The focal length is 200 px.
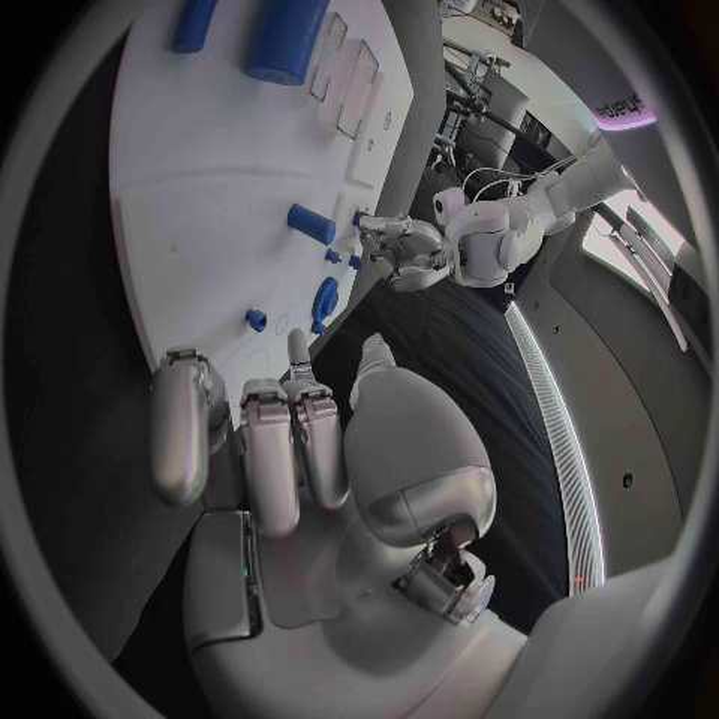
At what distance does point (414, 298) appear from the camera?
151.7 cm

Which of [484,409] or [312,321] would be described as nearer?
[312,321]

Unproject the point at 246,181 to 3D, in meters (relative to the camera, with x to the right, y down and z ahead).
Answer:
(-0.061, -0.081, 0.089)

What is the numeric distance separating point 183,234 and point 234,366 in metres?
0.117

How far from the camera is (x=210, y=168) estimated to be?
2.66 inches

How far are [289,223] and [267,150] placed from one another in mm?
48

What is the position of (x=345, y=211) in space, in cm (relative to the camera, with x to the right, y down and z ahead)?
(-1.1, -14.8, 22.9)

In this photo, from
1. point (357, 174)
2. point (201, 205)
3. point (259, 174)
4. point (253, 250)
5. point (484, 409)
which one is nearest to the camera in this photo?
point (201, 205)

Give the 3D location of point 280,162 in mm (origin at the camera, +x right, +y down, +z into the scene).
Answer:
(-51, -111, 111)

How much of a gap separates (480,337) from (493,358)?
207 millimetres

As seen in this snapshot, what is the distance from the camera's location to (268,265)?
14.2cm

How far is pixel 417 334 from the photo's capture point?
127.6 centimetres

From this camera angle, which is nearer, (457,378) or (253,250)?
(253,250)

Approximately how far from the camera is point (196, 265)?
0.274ft

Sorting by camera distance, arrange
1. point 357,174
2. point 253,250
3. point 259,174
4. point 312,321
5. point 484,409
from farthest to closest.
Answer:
point 484,409, point 312,321, point 357,174, point 253,250, point 259,174

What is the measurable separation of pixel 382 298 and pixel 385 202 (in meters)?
0.960

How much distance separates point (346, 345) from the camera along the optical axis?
989 mm

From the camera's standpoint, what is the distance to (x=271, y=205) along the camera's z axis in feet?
0.378

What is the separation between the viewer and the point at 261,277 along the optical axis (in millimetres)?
140

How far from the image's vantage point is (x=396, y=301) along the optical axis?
139.3 cm

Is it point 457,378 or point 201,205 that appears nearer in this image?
point 201,205

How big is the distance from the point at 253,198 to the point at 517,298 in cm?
349.6

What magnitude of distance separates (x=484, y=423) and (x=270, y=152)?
136.7 cm
